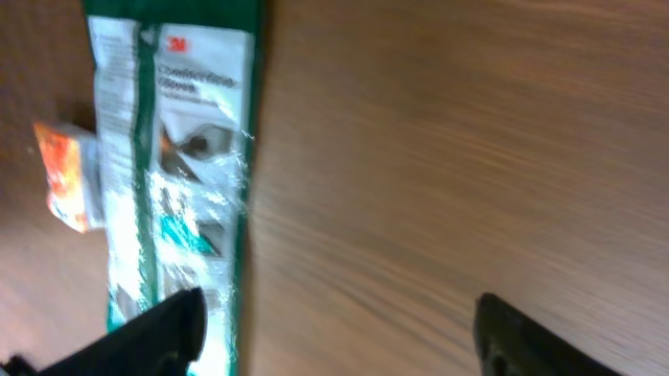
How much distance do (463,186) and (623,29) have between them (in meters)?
0.079

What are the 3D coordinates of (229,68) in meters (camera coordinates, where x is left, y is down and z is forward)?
(0.056, -0.065, 0.186)

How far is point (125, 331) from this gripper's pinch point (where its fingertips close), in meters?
0.050

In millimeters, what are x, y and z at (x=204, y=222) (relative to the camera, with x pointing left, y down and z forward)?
(79, 23, 211)

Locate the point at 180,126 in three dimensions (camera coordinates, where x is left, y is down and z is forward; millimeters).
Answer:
(91, -36, 203)

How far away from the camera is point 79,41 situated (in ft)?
0.817

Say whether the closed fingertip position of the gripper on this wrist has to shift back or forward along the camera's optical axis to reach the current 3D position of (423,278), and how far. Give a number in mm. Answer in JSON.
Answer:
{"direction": "forward", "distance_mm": 77}

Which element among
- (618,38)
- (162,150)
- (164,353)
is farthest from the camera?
(162,150)

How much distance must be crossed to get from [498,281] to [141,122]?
22.4cm

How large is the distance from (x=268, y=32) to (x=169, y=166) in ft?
0.333

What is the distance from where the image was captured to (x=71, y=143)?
241 mm

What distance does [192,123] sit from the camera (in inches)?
7.84

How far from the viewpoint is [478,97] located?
14.4cm

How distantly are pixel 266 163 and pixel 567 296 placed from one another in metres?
0.162

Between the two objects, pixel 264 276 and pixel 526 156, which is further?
pixel 264 276

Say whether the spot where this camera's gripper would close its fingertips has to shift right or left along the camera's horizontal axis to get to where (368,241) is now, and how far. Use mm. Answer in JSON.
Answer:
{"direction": "right", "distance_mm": 20}

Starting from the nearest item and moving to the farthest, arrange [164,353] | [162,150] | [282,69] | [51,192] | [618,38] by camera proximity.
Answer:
[164,353] → [618,38] → [282,69] → [162,150] → [51,192]

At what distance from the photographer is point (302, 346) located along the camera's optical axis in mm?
219

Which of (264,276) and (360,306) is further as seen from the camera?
(264,276)

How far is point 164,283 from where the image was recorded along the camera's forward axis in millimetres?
240

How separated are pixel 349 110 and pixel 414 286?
0.096 metres

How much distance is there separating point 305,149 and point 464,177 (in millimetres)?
83

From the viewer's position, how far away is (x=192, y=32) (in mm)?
190

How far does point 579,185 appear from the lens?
0.442 ft

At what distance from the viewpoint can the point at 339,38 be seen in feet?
0.539

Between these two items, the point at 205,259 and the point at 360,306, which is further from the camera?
the point at 205,259

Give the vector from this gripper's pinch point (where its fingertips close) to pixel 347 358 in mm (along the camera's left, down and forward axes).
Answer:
(-10, 70, 110)
